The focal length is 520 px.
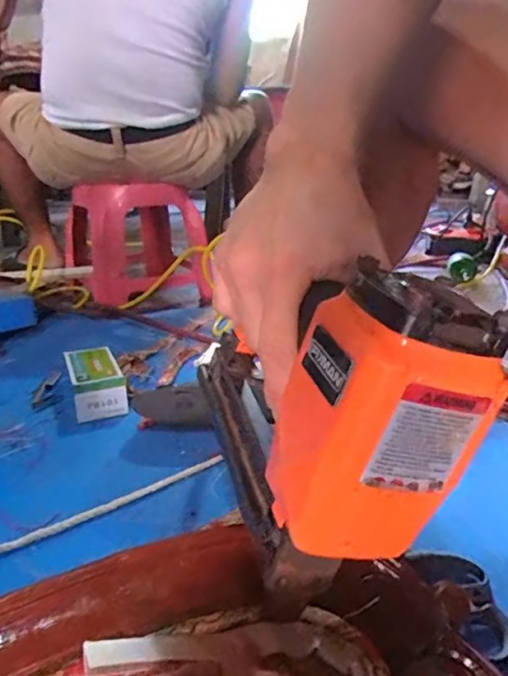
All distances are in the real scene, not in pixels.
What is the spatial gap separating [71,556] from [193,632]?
24.6 cm

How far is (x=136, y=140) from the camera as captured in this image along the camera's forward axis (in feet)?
3.348

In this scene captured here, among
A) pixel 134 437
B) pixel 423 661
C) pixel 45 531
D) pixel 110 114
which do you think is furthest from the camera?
pixel 110 114

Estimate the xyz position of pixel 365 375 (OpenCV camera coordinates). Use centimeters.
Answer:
(3.5, 1.2, 16.6)

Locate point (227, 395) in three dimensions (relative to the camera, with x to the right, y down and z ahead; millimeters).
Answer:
(-18, 37, 344)

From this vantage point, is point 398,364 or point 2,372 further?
point 2,372

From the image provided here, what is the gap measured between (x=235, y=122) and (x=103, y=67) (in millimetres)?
330

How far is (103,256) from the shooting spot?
3.536 ft

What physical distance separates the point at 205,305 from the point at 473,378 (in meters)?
0.969

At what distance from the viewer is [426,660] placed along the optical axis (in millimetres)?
247

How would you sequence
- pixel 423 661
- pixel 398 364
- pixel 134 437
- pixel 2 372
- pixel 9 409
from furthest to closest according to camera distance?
pixel 2 372
pixel 9 409
pixel 134 437
pixel 423 661
pixel 398 364

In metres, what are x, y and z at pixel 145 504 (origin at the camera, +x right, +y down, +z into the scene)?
(-0.103, 0.156, 0.493)

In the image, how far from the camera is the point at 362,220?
0.850 feet

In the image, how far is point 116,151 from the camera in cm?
102.8

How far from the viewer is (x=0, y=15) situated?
1491mm

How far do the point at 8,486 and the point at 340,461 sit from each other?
1.501 ft

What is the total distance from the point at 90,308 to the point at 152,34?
21.97 inches

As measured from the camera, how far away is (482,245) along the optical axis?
150.4cm

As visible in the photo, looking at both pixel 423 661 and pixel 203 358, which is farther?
pixel 203 358

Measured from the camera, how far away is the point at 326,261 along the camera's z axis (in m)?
0.245

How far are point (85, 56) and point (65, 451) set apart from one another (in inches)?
31.00

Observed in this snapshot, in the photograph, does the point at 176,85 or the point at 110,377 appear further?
the point at 176,85

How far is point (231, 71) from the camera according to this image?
115.1 cm
